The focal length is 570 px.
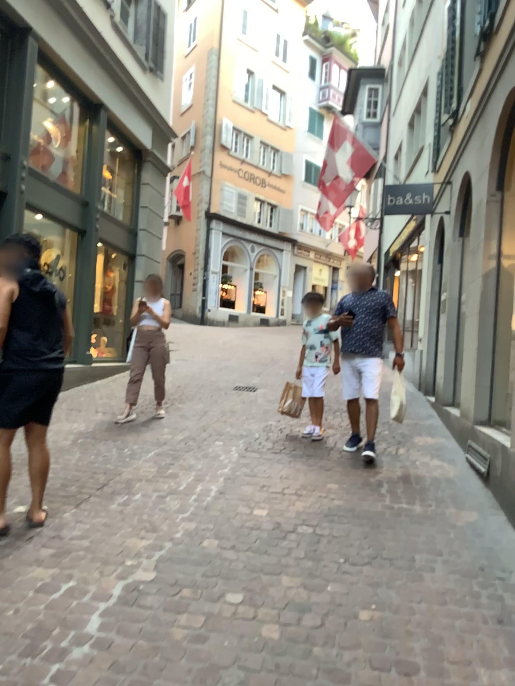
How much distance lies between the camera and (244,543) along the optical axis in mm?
3018

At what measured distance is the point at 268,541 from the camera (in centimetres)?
306

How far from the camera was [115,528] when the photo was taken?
3.14 meters

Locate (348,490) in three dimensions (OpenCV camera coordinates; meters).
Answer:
(0.63, 1.06, 3.90)

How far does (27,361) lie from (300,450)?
252 centimetres

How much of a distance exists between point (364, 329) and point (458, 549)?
221cm

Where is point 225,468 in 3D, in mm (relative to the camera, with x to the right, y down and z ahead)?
(-232, 995, 4234)

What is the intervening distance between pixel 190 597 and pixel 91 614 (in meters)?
0.41

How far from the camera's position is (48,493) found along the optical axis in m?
3.63

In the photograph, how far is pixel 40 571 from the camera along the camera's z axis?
104 inches

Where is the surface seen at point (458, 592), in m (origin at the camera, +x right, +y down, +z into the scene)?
(0.92, 1.17, 2.60)

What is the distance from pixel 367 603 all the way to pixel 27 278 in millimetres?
2381

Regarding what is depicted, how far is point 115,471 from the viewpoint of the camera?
160 inches

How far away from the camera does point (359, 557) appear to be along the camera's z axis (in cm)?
291

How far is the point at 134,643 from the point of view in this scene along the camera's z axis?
213cm

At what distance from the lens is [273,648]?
212 centimetres

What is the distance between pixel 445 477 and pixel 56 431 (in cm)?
325
